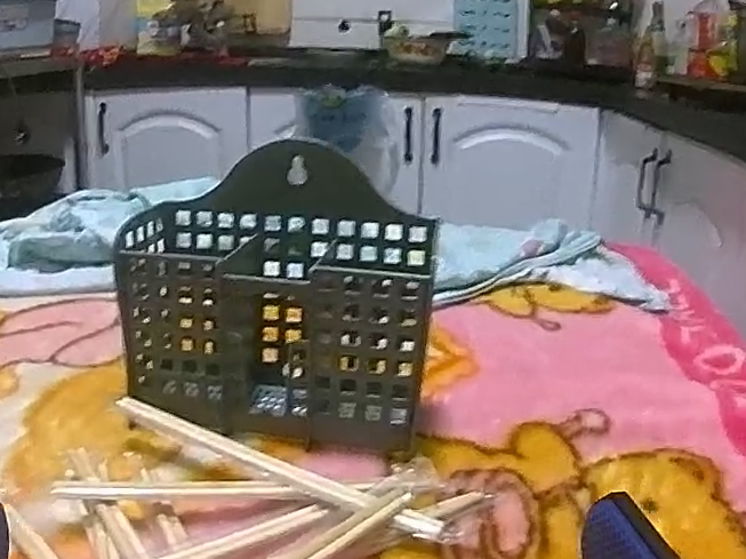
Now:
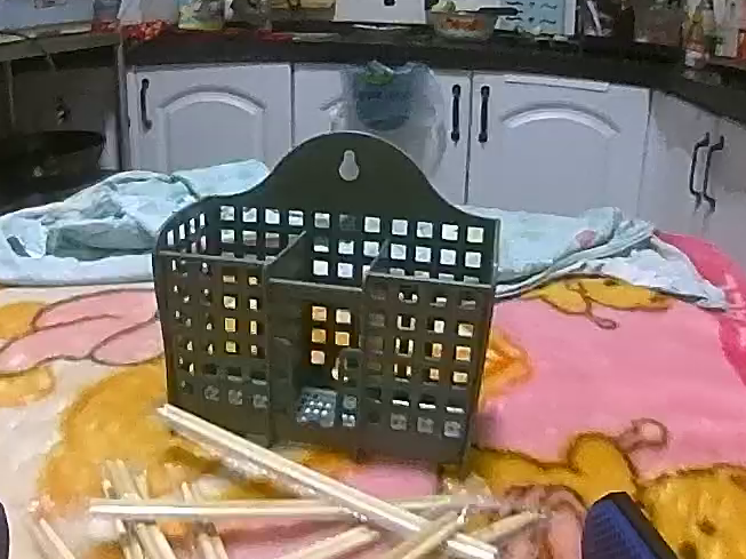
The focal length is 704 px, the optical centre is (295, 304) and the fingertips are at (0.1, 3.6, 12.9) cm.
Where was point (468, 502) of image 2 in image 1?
[414, 482]
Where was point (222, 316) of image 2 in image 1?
[178, 313]
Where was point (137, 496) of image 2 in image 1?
[98, 480]
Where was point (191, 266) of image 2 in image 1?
[149, 266]
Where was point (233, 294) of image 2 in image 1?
[189, 292]
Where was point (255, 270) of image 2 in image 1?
[209, 267]
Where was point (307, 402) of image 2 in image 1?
[260, 398]
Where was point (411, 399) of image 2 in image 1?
[359, 389]
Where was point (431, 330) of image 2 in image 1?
[377, 324]
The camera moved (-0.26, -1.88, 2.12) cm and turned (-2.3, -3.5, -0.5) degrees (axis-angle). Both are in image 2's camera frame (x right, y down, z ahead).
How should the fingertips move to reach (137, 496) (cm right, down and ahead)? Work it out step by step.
In image 1: (98, 480)
Lens distortion: small
Corrected for the turn = (98, 480) rotated by (2.3, 3.5, 0.5) degrees = (144, 446)
Parallax in y = 446 - 496 = -50 px
Pixels from centre = 446 - 304 = 142 px
Depth = (focal length * move down - pixels from centre * move ahead) / parallax = (704 * (-1.88) - 142 * 2.12) / (-50) = (-1323.52 - 301.04) / (-50) = -1624.56 / (-50) = 32.5 cm
Right of the camera ~ -7.6 cm
Down from the camera ~ 9.2 cm
Offset = (right, down, depth) - fingertips = (-7.6, 9.2, 32.5) - (0.1, 3.6, 12.9) = (-7.7, 5.6, 19.6) cm
Is that point where the fingertips would close? no
